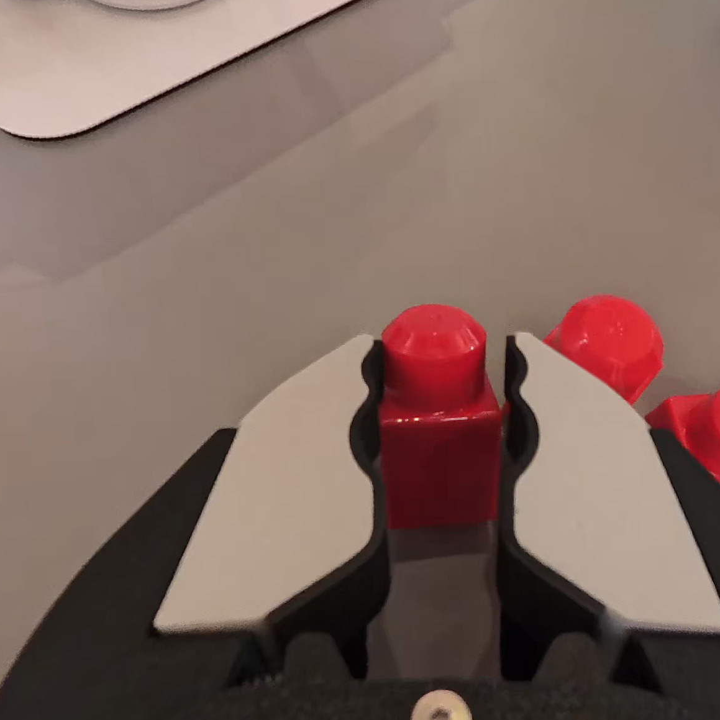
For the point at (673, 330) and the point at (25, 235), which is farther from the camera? The point at (25, 235) is the more distant one.
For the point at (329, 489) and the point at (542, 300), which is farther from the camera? The point at (542, 300) is the more distant one.
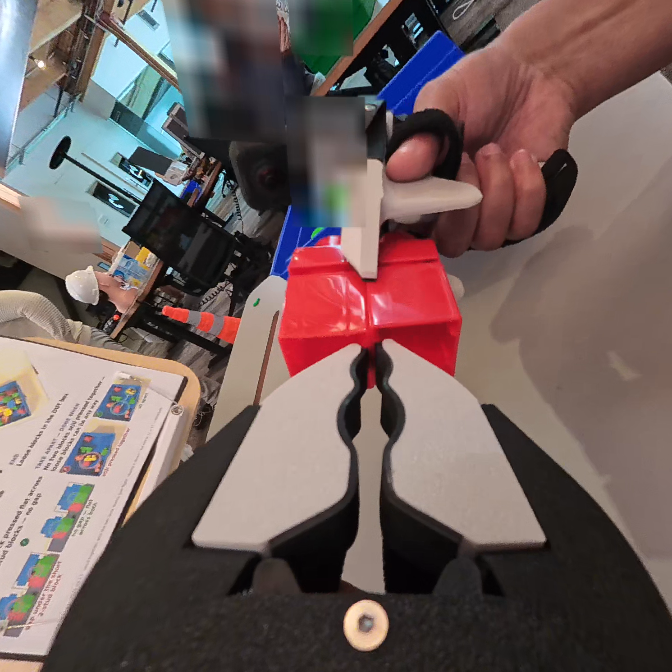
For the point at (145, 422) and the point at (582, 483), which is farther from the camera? The point at (145, 422) is the more distant one.
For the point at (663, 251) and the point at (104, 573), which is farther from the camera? The point at (663, 251) is the more distant one.
